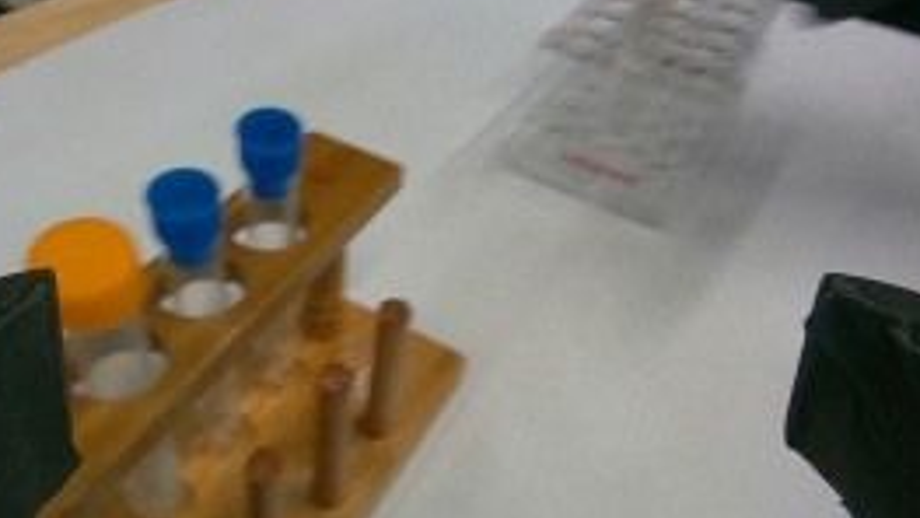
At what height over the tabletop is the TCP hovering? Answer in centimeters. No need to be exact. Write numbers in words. Fourteen centimetres.
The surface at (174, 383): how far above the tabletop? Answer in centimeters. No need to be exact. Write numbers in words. Nine centimetres.
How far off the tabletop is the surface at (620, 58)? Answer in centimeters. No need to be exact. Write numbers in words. Seven centimetres.
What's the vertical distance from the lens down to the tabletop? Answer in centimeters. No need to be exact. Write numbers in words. Twenty-three centimetres.
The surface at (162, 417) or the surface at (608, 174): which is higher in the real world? The surface at (162, 417).
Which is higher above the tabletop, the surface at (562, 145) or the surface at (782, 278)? The surface at (562, 145).
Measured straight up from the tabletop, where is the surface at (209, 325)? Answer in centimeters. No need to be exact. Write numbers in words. Nine centimetres.
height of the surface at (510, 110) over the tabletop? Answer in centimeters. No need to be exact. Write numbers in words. Zero centimetres.
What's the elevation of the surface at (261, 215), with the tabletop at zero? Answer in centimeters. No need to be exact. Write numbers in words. Ten centimetres.
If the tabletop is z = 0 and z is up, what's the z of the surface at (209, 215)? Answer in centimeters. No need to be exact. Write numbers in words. Twelve centimetres.
